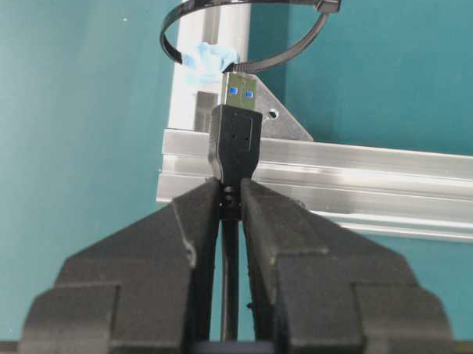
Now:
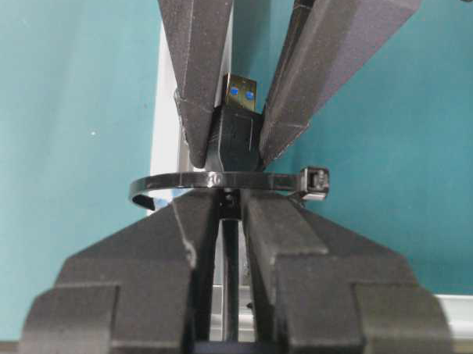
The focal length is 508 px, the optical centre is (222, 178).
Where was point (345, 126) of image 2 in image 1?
[360, 23]
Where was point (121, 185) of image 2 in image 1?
[150, 65]
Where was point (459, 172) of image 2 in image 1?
[467, 68]
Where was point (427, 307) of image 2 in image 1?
on the gripper
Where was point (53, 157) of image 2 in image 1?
[88, 39]
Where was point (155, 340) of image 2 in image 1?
on the gripper
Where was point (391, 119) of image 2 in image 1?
[403, 19]
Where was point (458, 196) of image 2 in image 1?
[465, 89]
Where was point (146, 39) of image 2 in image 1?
out of view
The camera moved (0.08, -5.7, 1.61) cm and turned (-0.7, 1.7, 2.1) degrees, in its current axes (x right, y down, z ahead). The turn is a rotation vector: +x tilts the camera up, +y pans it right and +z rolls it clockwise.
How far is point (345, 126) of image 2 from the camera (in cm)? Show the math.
Same point in image 1: (360, 23)
Lens distortion: small
With the camera's turn undone = (360, 23) rotated by (0.7, -1.7, -2.1) degrees = (339, 13)
Shift in y = 13 - 126 = -113 px
Pixels from centre = 13 - 178 = -165 px
Depth = (focal length × move down - pixels from centre × move ahead) / shift = (508 × (-5.7) - (-165) × 1.61) / (-113) = (-2895.6 - (-265.65)) / (-113) = -2629.95 / (-113) = 23.3 cm
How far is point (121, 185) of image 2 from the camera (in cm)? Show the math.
Same point in image 1: (150, 65)
Lens distortion: small
With the camera's turn undone = (150, 65) rotated by (0.7, -1.7, -2.1) degrees = (130, 61)
Shift in y = 61 - 185 = -124 px
Pixels from centre = 61 - 178 = -117 px
Depth = (focal length × move down - pixels from centre × move ahead) / shift = (508 × (-5.7) - (-117) × 1.61) / (-124) = (-2895.6 - (-188.37)) / (-124) = -2707.23 / (-124) = 21.8 cm
